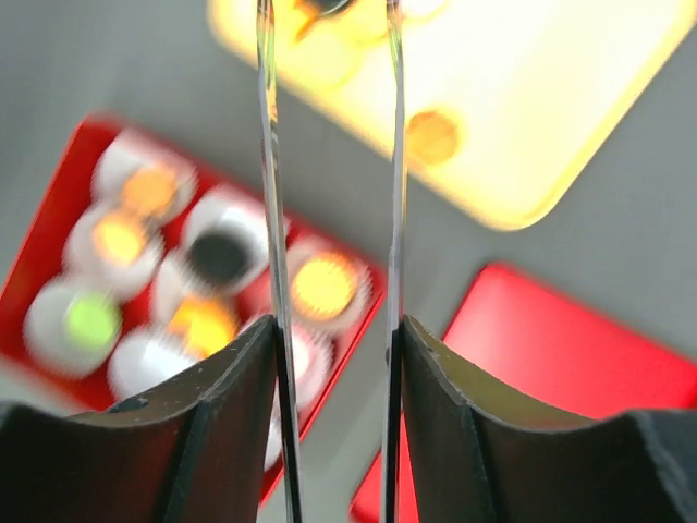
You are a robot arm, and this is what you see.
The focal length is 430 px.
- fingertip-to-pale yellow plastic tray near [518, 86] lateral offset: 13 centimeters right
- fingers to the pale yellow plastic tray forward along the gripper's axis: 23 centimeters
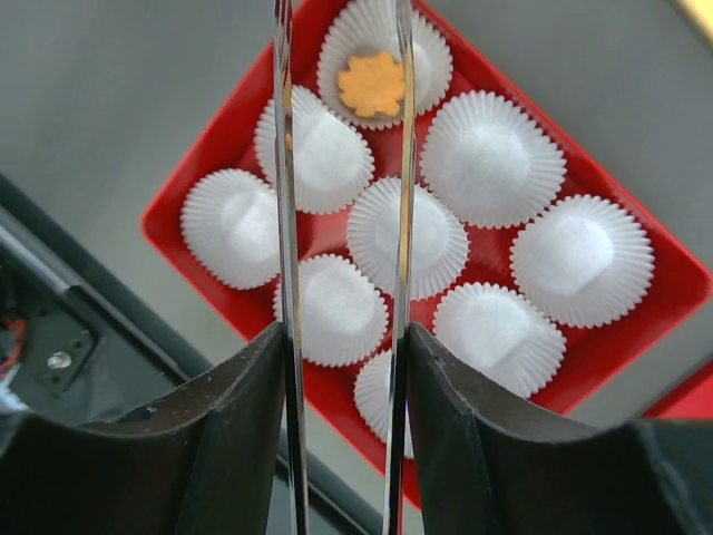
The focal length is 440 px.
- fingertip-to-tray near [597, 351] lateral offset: 14 centimeters right
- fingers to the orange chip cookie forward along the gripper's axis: 17 centimeters
